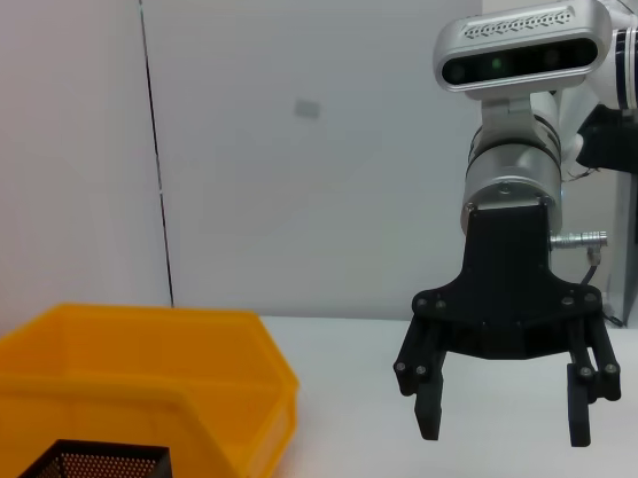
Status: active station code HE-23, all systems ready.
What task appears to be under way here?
The arm's open gripper is empty beside a bin, so it may be getting ready to pick something up, but the exact task isn't clear.

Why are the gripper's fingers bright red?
The gripper's fingers are black, not red.

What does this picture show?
A robot arm with a black two-fingered gripper and a silver camera hangs over a white surface, with a yellow-orange bin to the left and pale panels behind.

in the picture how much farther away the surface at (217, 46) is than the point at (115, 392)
388 millimeters.

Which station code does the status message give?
The station code is HE-23.

